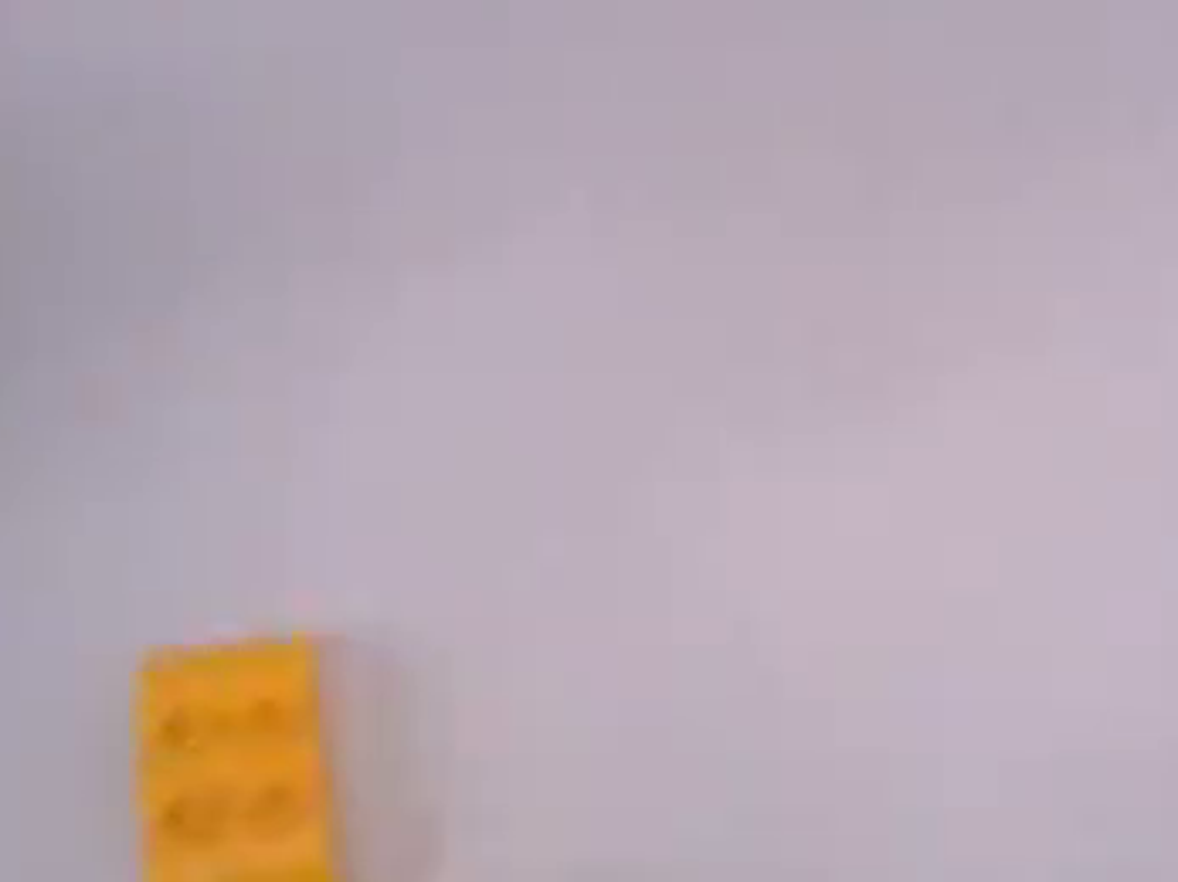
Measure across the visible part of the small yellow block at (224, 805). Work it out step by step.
Real size ~ 3.4 cm
Edge pixels: (137, 814), (333, 794)
Apparent size = sqrt((333 - 137)**2 + (814 - 794)**2) = 197 px
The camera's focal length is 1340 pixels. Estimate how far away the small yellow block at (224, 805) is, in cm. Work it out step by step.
Distance = focal length * real size / apparent size = 1340 * 3.4 / 197 = 23.1 cm
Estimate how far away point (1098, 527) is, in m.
0.330
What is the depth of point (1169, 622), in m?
0.322
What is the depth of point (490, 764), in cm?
27.5
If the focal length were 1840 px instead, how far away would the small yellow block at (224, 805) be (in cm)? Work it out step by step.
Distance = focal length * real size / apparent size = 1840 * 3.4 / 197 = 31.8 cm
